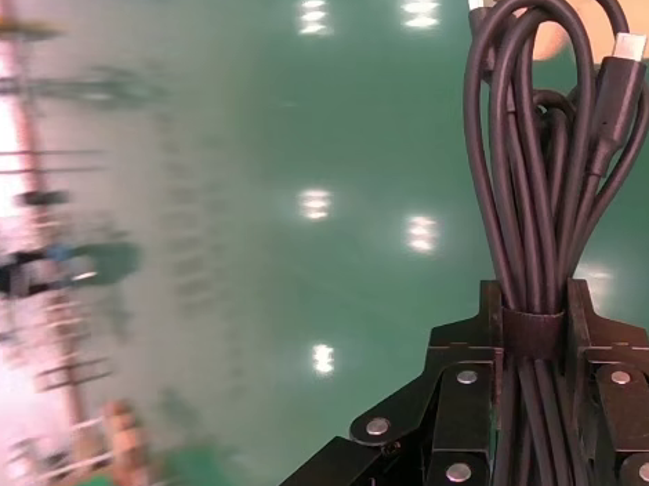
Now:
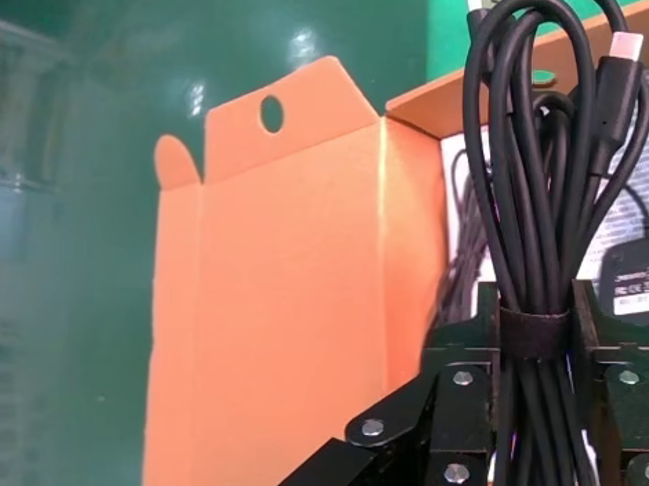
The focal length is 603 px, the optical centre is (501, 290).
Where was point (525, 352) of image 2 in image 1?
moved
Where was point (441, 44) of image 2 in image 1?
out of view
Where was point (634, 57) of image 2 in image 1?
moved
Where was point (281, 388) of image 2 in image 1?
out of view
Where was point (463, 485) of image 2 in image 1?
on the gripper
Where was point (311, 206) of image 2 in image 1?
out of view
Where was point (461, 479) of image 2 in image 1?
on the gripper
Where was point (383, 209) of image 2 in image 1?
out of view
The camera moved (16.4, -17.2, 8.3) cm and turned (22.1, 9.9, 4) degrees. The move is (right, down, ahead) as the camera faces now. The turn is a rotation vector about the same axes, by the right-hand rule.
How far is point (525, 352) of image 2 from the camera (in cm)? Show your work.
In image 1: it moved, so can't triangulate
Estimated depth ≈ 15.3 cm
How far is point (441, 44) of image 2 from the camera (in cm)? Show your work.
In image 1: out of view, so can't triangulate
Estimated depth ≈ 36.7 cm
